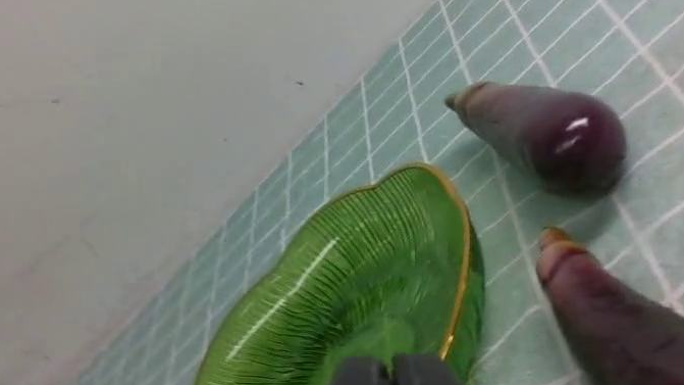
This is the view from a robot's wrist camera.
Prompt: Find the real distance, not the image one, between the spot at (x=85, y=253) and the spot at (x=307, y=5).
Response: 33.3 centimeters.

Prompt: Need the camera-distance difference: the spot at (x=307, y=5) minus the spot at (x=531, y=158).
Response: 37.6 centimeters.

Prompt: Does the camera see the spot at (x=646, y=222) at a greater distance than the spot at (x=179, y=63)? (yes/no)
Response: No.

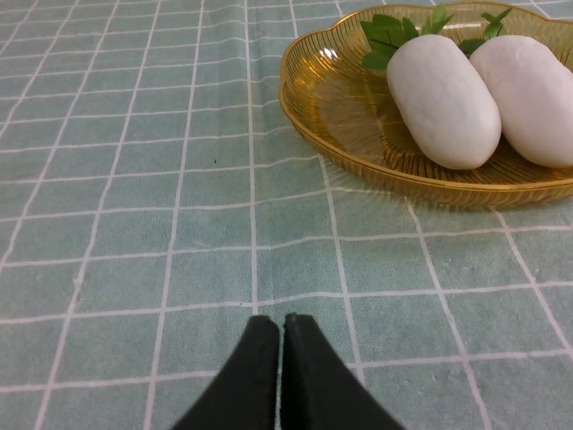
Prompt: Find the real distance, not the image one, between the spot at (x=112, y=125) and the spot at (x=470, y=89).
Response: 25.6 centimeters.

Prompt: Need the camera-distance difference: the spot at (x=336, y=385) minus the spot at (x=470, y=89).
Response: -24.5 centimeters.

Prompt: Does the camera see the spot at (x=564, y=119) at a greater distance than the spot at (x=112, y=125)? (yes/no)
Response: No.

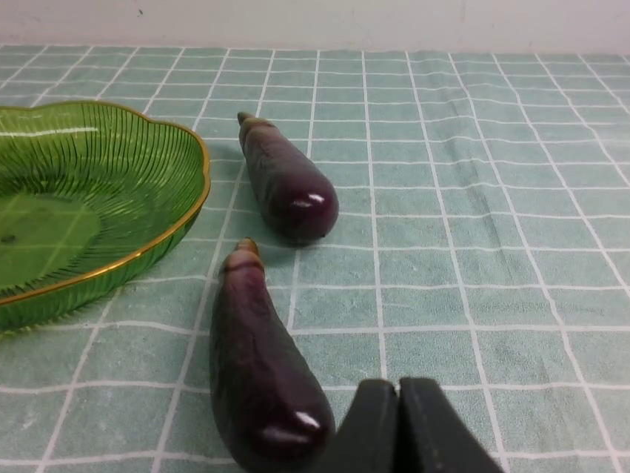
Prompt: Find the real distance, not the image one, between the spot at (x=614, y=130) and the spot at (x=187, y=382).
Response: 42.7 centimeters.

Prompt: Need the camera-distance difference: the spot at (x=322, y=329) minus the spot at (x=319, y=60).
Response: -36.8 centimeters.

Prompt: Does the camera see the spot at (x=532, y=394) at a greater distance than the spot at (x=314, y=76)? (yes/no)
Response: No.

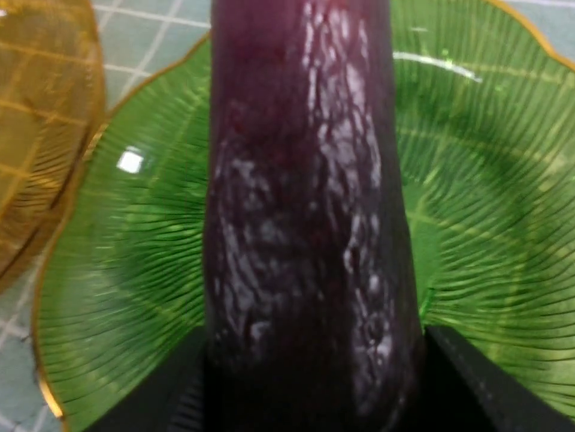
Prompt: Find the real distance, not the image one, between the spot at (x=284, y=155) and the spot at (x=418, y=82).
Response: 17.4 centimeters.

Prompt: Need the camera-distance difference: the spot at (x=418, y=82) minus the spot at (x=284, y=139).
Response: 15.6 centimeters.

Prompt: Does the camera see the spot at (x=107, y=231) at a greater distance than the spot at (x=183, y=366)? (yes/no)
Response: Yes.

